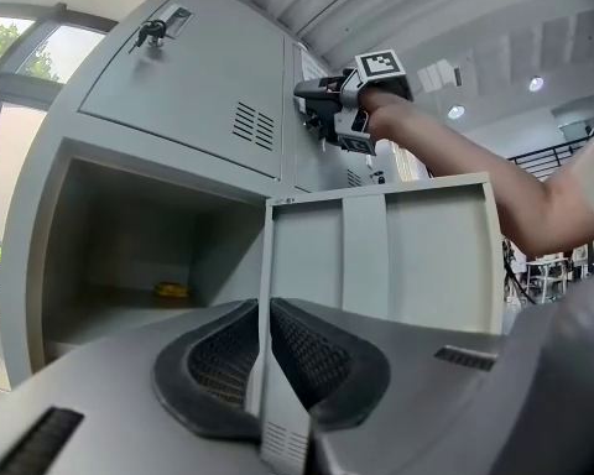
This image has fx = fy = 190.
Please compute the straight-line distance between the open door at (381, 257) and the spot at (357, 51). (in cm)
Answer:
~183.1 cm.
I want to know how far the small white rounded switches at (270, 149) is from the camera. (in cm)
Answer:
Small white rounded switches not found.
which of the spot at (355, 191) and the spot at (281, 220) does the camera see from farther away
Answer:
The spot at (281, 220).
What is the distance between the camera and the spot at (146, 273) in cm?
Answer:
~40.7 cm.
